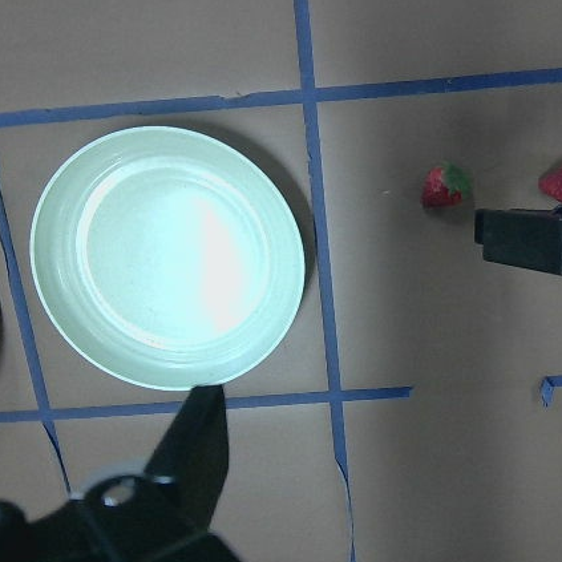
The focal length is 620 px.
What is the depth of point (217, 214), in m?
0.455
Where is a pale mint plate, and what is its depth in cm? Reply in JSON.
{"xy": [168, 265], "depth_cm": 46.5}
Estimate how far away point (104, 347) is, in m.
0.473
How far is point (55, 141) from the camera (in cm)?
44.6
